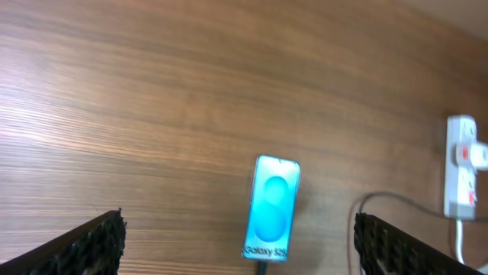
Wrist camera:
Please say if the phone near column 277, row 172 is on the left or right of the tool. Answer in a sentence.
Compared with the jaws, the phone near column 277, row 172 is off to the right.

I want to know how far the phone near column 277, row 172 is from the camera. Answer in a sentence.
The camera sees the phone near column 277, row 172 at a depth of 36.5 centimeters.

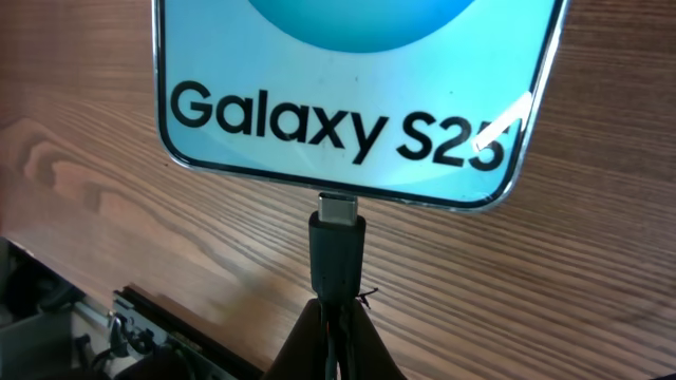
I want to know how far the phone near column 367, row 98 is from the camera. Answer in a sentence.
The camera sees the phone near column 367, row 98 at a depth of 6.2 centimeters.

